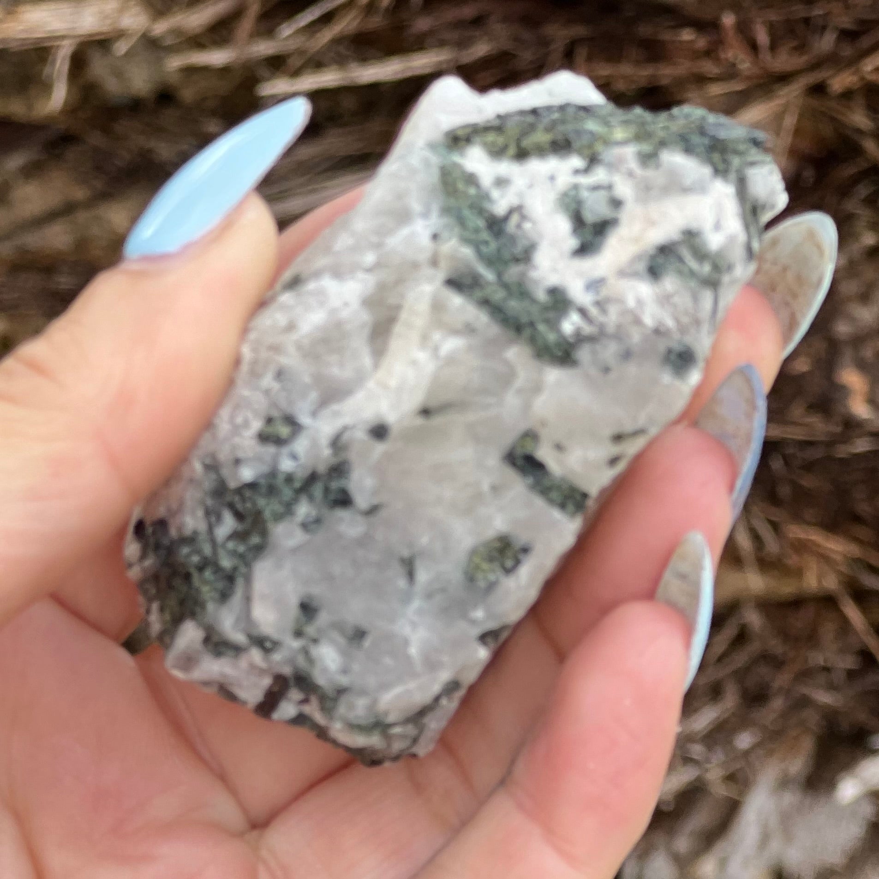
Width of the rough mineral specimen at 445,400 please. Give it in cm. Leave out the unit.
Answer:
4.9
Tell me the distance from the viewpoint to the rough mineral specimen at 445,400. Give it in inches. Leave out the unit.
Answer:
7.1
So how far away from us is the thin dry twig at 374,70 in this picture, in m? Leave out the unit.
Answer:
0.250
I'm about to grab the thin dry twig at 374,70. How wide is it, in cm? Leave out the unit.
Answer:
0.4
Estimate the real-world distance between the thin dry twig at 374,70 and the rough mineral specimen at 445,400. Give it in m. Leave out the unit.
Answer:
0.093
